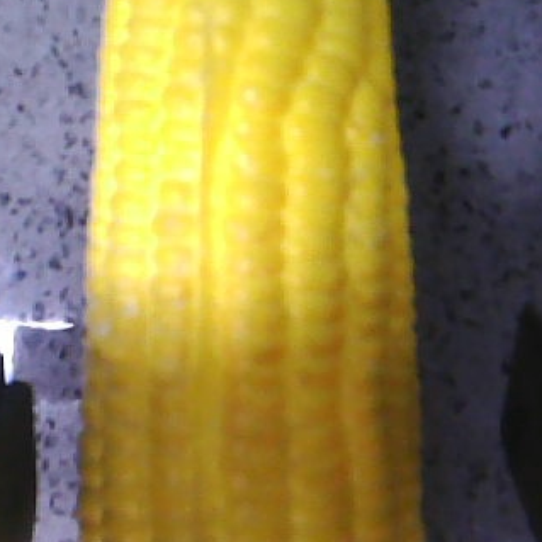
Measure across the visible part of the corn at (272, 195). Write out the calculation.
Actual size ≈ 4.4 cm
Edges: (92, 195), (405, 195)
Size in pixels = 405 − 92 = 313 px
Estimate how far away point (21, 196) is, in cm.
15.2
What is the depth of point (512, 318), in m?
0.150
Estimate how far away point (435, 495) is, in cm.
15.1
